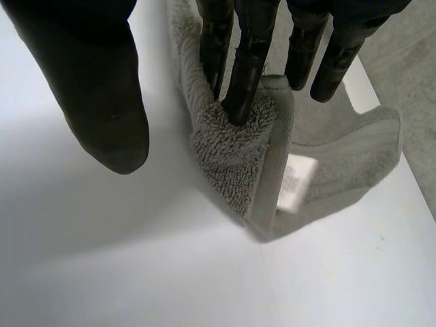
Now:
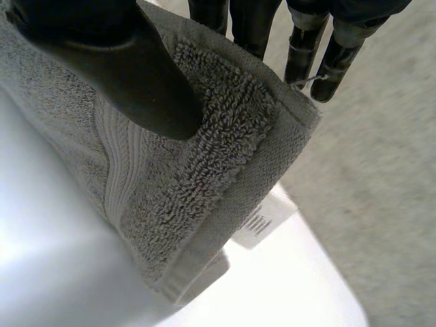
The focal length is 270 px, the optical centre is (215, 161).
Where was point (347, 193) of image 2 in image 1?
out of view
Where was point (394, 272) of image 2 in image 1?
out of view
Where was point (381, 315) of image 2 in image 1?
out of view
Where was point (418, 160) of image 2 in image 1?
out of view
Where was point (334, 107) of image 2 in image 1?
out of view
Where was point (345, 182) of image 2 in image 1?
out of view
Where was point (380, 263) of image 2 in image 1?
out of view
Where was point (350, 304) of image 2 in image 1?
out of view
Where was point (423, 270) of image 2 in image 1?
out of view
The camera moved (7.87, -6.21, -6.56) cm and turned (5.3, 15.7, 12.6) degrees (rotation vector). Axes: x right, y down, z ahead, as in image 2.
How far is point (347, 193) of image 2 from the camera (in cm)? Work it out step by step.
Match in image 1: out of view, so can't triangulate
Depth: about 65.6 cm
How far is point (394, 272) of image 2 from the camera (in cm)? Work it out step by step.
Match in image 1: out of view, so can't triangulate
Depth: about 61.1 cm
